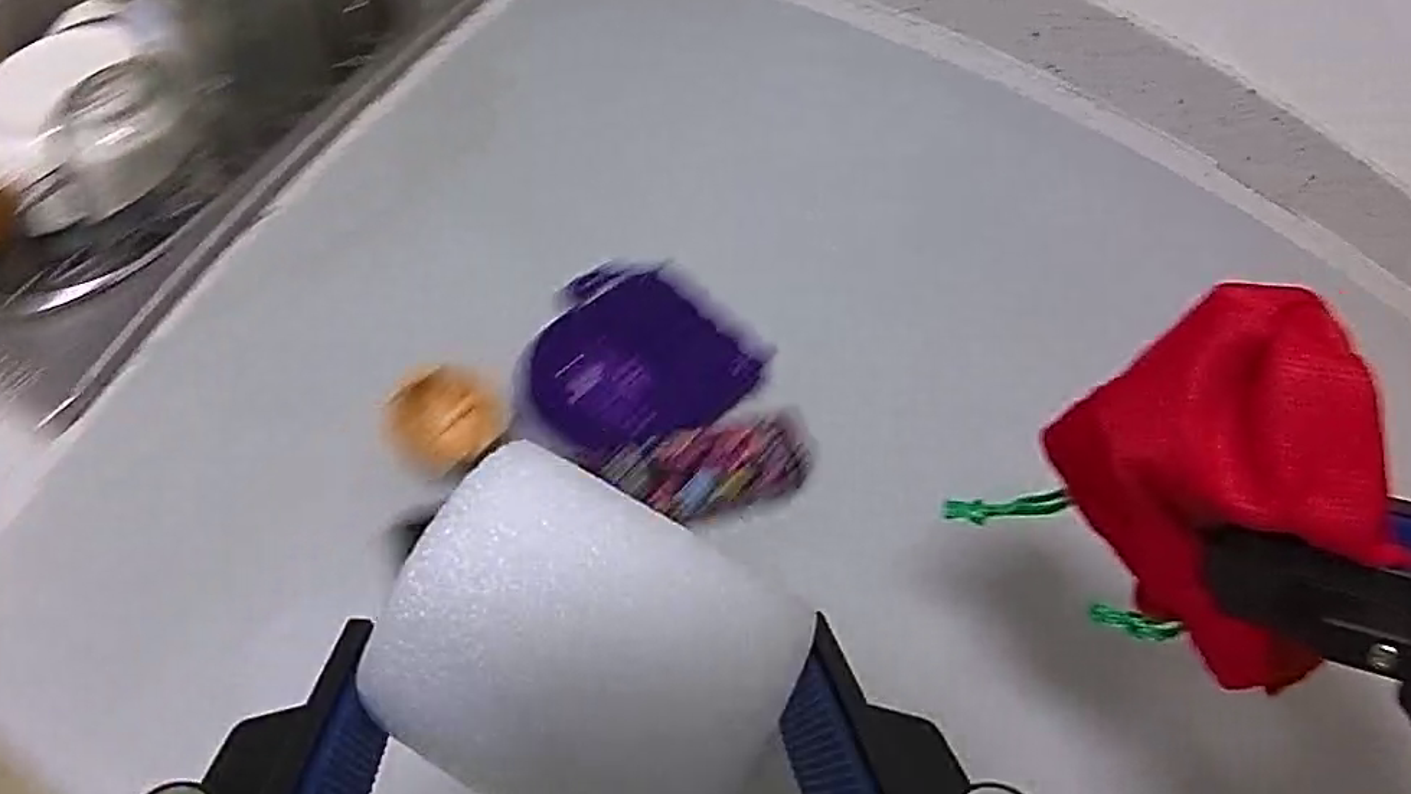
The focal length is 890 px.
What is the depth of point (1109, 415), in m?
0.13
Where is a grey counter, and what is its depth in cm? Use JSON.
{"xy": [940, 238], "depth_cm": 35.4}
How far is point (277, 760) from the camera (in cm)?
8.5
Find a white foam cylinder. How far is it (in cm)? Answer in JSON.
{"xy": [578, 667], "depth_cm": 9.2}
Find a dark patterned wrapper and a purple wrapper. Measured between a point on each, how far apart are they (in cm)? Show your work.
Dark patterned wrapper: pixel (722, 460), depth ~ 25.6 cm
Purple wrapper: pixel (636, 366), depth ~ 28.9 cm
Gap in the image plane ~ 3.7 cm
Depth gap = 28.9 - 25.6 = 3.3 cm
Straight-line distance = sqrt(gap in the image plane**2 + depth gap**2) = sqrt(3.7**2 + 3.3**2) = 5.0 cm
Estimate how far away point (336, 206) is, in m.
0.33
